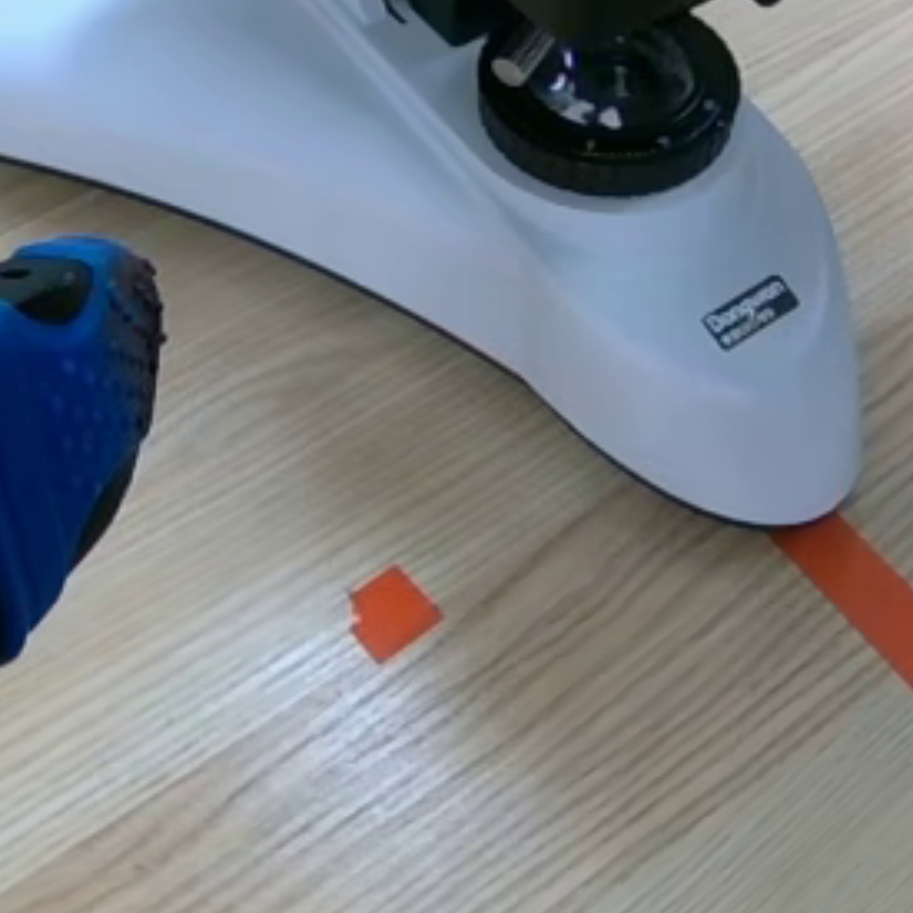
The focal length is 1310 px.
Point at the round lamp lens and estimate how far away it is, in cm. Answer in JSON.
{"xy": [609, 104], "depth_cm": 30.6}
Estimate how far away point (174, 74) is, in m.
0.362
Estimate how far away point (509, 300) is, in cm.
32.6
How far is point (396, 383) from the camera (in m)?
0.363
